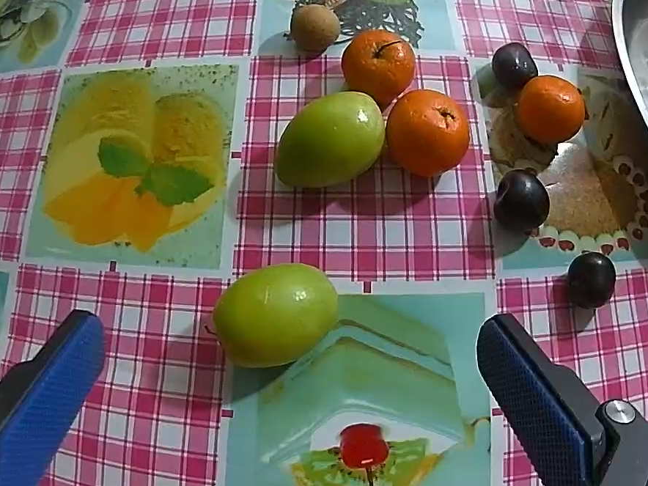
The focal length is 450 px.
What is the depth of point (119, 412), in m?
0.177
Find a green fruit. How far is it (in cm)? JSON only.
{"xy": [273, 315], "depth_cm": 16.0}
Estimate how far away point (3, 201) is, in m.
0.228
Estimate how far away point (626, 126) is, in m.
0.211
